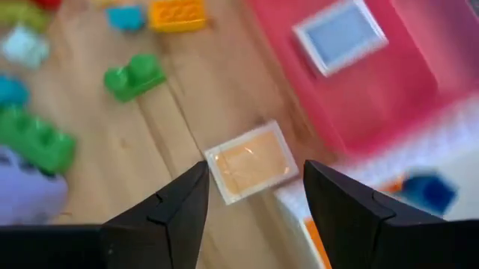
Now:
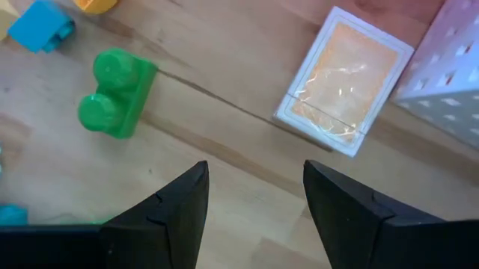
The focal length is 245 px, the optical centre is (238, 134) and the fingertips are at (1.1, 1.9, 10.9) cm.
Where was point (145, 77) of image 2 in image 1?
[154, 80]
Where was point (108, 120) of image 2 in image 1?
[119, 87]
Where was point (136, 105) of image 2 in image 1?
[139, 90]
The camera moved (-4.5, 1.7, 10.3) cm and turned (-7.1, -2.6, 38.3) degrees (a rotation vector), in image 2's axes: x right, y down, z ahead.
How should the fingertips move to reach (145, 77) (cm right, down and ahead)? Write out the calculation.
In image 1: (154, 80)
Lens distortion: small
Corrected for the turn = (154, 80) rotated by (7.1, 2.6, -38.3) degrees = (139, 112)
Parallax in y = 112 - 77 = 35 px
Pixels from centre = 112 - 134 = -22 px
Depth = (focal length * move down - pixels from centre * move ahead) / parallax = (245 * 1.7 - (-22) * 10.3) / 35 = (416.5 - (-226.6)) / 35 = 643.1 / 35 = 18.4 cm
Right of the camera = (x - centre x) * depth / focal length = (145 - 238) * 18.4 / 245 = -7.0 cm
Down from the camera = (y - centre y) * depth / focal length = (77 - 134) * 18.4 / 245 = -4.3 cm
Offset = (right, down, depth) - fingertips = (-7.0, -4.3, 18.4) - (1.1, 1.9, 10.9) = (-8.1, -6.2, 7.5) cm
Between the fingers? no
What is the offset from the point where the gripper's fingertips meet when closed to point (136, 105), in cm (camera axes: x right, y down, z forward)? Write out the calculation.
In image 1: (139, 90)
Lens distortion: small
Corrected for the turn = (139, 90) rotated by (7.1, 2.6, -38.3) degrees = (134, 129)
Parallax in y = 129 - 105 = 24 px
Pixels from centre = 129 - 134 = -5 px
Depth = (focal length * move down - pixels from centre * move ahead) / parallax = (245 * 1.7 - (-5) * 10.3) / 24 = (416.5 - (-51.5)) / 24 = 468 / 24 = 19.5 cm
Right of the camera = (x - centre x) * depth / focal length = (136 - 238) * 19.5 / 245 = -8.1 cm
Down from the camera = (y - centre y) * depth / focal length = (105 - 134) * 19.5 / 245 = -2.3 cm
Offset = (right, down, depth) - fingertips = (-8.1, -2.3, 19.5) - (1.1, 1.9, 10.9) = (-9.2, -4.2, 8.6) cm
Between the fingers? no
